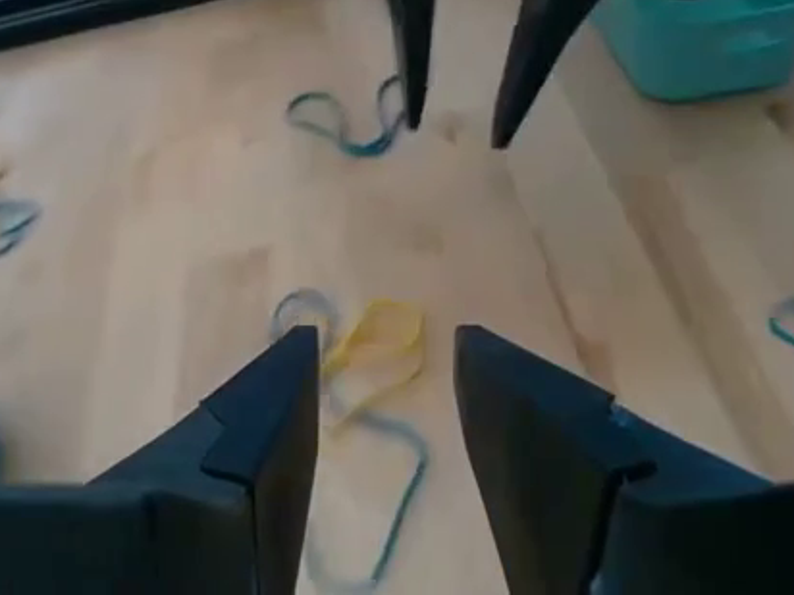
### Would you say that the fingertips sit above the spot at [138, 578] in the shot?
Yes.

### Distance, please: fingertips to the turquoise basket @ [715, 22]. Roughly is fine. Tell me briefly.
Roughly 12 inches.

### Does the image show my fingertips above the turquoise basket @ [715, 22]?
No.

